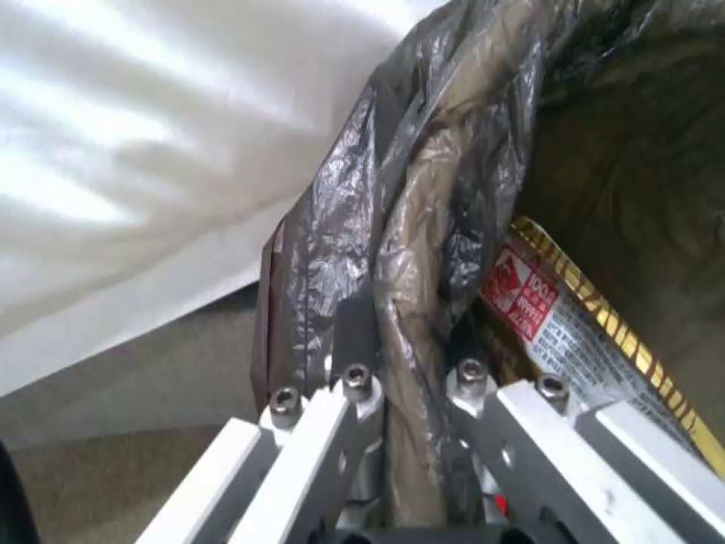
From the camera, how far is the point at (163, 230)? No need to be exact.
21 centimetres
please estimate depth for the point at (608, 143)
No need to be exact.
19 centimetres
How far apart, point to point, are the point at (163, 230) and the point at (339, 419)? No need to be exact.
17 centimetres
